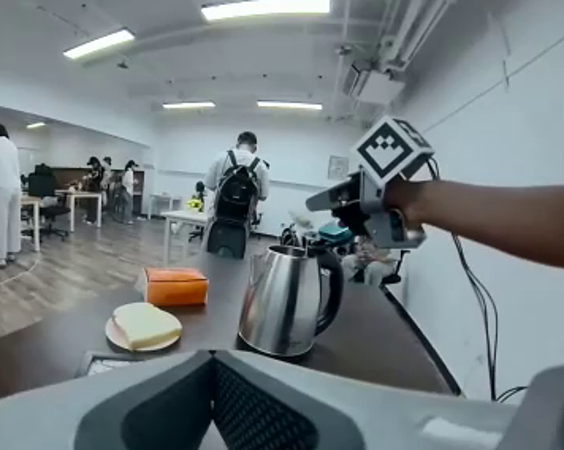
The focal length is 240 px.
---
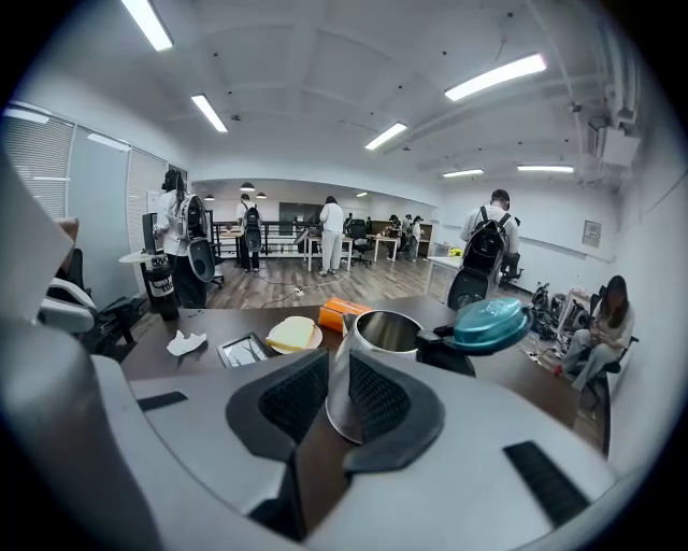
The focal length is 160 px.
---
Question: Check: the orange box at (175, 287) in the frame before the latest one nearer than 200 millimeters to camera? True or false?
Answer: False.

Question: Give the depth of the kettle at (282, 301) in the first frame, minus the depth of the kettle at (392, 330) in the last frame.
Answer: 174 millimeters.

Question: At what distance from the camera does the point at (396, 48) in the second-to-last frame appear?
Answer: 2195 millimeters.

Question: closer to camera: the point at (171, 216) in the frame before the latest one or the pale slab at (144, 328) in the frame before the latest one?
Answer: The pale slab at (144, 328) in the frame before the latest one.

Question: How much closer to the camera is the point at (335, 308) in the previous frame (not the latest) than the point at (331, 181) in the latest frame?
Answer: 2953 millimeters.

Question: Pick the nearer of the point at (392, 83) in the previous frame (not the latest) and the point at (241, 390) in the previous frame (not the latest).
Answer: The point at (241, 390) in the previous frame (not the latest).

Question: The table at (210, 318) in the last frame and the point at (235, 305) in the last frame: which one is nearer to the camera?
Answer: The table at (210, 318) in the last frame.

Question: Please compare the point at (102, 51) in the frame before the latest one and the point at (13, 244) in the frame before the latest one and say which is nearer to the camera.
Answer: The point at (13, 244) in the frame before the latest one.

